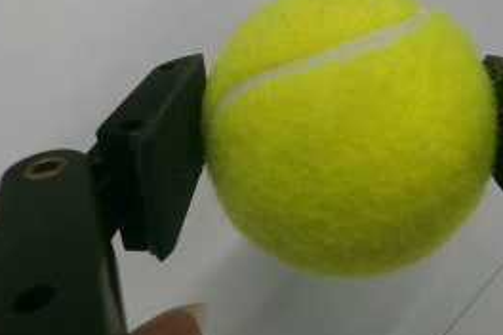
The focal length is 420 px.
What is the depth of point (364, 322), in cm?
16.6
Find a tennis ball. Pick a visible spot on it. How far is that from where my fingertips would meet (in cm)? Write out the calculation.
Where the fingertips would meet: at (334, 102), depth ≈ 10.8 cm
Tennis ball: at (347, 122), depth ≈ 7.6 cm
Forward = object depth - fingertip depth = 7.6 - 10.8 = -3.2 cm
Right of the fingertips ≈ 0.1 cm
Down from the fingertips ≈ 0.5 cm
Distance = √(forward² + right² + down²) = √((-3.2)² + 0.1² + 0.5²) = 3.2 cm
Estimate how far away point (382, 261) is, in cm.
8.6
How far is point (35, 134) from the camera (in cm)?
19.0
